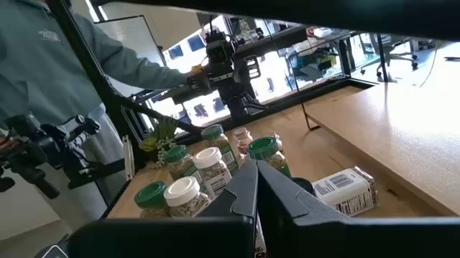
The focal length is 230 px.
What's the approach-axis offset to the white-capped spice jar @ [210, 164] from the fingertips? 20.9 centimeters
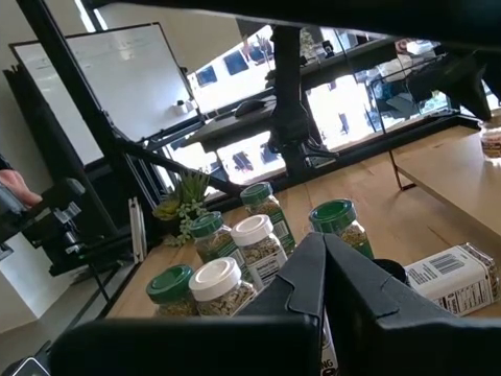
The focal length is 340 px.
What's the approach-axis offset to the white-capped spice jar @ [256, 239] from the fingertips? 20.9 centimeters
